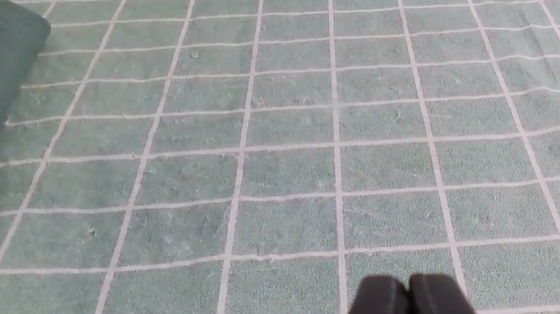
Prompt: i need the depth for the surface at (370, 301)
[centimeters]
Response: 10.5 centimeters

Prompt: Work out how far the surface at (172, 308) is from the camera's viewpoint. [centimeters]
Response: 33.4 centimeters

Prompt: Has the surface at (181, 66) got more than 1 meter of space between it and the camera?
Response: nope

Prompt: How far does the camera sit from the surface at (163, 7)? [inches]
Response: 22.4 inches

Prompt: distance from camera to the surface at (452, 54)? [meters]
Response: 0.480 meters

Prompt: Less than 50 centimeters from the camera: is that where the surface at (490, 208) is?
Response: yep

